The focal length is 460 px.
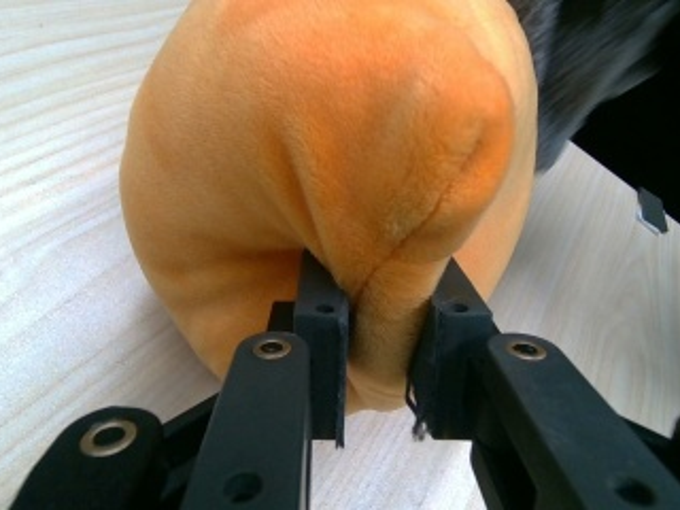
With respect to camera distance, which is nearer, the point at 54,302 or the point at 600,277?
the point at 54,302

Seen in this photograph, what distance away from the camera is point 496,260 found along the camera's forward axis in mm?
117

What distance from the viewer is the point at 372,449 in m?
0.16

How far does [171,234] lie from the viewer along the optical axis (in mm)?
97

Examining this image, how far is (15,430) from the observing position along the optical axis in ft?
0.39

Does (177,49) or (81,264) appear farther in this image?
(81,264)

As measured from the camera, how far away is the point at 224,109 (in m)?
0.07

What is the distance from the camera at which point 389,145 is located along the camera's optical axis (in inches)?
2.65

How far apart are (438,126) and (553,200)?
0.934ft

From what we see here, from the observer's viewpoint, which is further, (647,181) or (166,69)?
(647,181)

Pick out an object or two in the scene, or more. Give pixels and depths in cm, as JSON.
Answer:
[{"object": "orange plush", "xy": [383, 213], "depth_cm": 7.2}]

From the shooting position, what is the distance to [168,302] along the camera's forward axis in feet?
0.39

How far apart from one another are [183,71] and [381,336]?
0.06 meters

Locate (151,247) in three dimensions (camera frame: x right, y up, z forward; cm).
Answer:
(-4.2, 0.2, 10.2)

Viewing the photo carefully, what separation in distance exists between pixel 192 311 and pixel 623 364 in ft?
0.75

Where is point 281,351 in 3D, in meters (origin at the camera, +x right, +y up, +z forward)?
(-0.009, -0.015, 0.070)

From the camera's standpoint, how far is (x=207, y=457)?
0.05 meters

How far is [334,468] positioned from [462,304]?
94 mm
